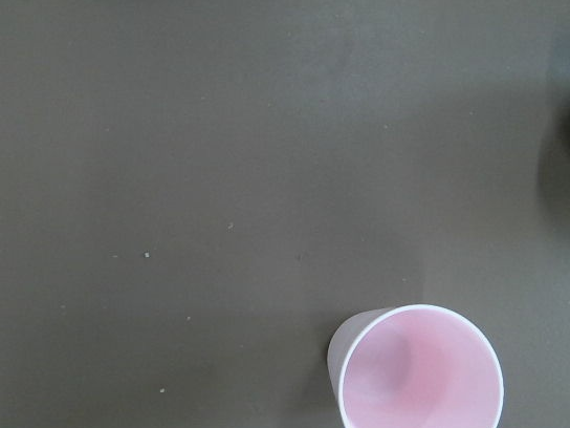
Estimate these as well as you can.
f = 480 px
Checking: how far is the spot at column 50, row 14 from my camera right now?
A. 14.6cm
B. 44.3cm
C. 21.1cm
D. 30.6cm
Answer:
D
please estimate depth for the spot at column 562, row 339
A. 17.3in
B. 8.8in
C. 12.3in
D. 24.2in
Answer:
C
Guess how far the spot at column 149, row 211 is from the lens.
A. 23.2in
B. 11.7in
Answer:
B
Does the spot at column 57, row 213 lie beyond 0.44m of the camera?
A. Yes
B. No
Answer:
B
